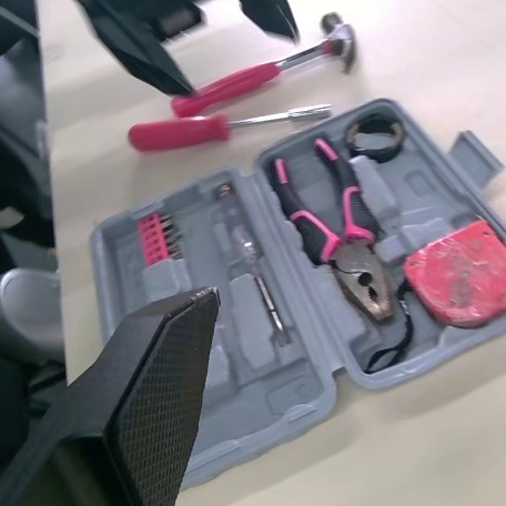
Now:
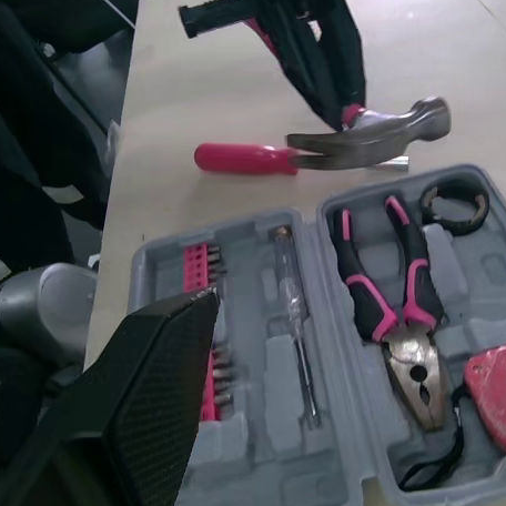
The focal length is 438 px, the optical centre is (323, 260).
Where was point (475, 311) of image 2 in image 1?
[406, 220]
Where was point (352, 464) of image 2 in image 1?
[321, 362]
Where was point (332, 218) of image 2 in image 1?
[268, 168]
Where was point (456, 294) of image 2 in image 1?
[387, 210]
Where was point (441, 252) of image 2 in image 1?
[369, 178]
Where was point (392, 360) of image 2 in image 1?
[340, 273]
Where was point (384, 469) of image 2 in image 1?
[349, 360]
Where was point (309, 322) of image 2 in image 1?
[263, 259]
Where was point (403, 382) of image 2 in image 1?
[353, 288]
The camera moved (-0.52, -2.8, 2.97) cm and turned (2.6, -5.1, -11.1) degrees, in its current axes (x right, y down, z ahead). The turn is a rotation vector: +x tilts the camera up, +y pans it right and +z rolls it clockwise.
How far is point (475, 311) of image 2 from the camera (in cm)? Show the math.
Match in image 1: (406, 220)
Lens distortion: small
Corrected for the turn = (406, 220) rotated by (-2.6, 5.1, 11.1) degrees = (451, 260)
Parallax in y = 260 - 311 = -51 px
Pixels from centre = 260 - 260 = 0 px
Depth = (focal length × move down - pixels from centre × move ahead) / parallax = (438 × (-2.8) - 0 × 2.97) / (-51) = (-1226.4 - 0) / (-51) = -1226.4 / (-51) = 24.0 cm
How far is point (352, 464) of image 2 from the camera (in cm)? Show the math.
Match in image 1: (321, 362)
Lens distortion: small
Corrected for the turn = (321, 362) rotated by (-2.6, 5.1, 11.1) degrees = (338, 385)
Parallax in y = 385 - 464 = -79 px
Pixels from centre = 385 - 260 = 125 px
Depth = (focal length × move down - pixels from centre × move ahead) / parallax = (438 × (-2.8) - 125 × 2.97) / (-79) = (-1226.4 - 371.25) / (-79) = -1597.65 / (-79) = 20.2 cm
